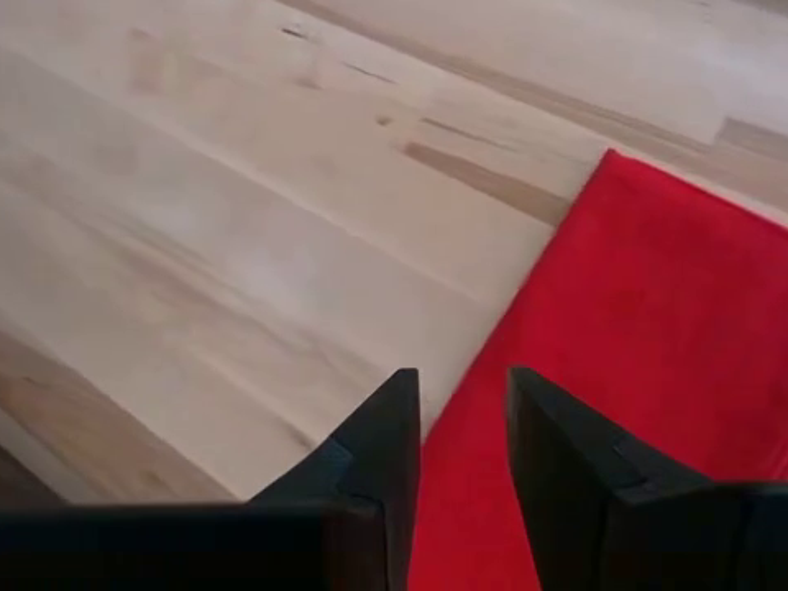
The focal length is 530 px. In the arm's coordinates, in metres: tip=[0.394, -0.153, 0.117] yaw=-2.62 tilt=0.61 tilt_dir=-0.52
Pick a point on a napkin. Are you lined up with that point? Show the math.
Napkin: at (662, 343)
Where the gripper would land if it went straight down: (530, 383)
Offset right in the image: about 0.050 m
Offset up in the image: about 0.015 m
Image right, in the arm's axes = (cos(yaw), sin(yaw)) = (cos(-2.62), sin(-2.62)) = (-0.867, -0.498)
Image up, in the arm's axes = (-sin(yaw), cos(yaw)) = (0.498, -0.867)
Move = offset right * image right + offset up * image up = 0.050 * (-0.867, -0.498) + 0.015 * (0.498, -0.867) = (-0.036, -0.038) m
New position = tip + move = (0.394, -0.153) + (-0.036, -0.038) = (0.358, -0.191) m
Distance to move = sqrt((-0.036)^2 + (-0.038)^2) = 0.052 m
Lined up (within 0.02 m)? 0.052 >= 0.02, so no
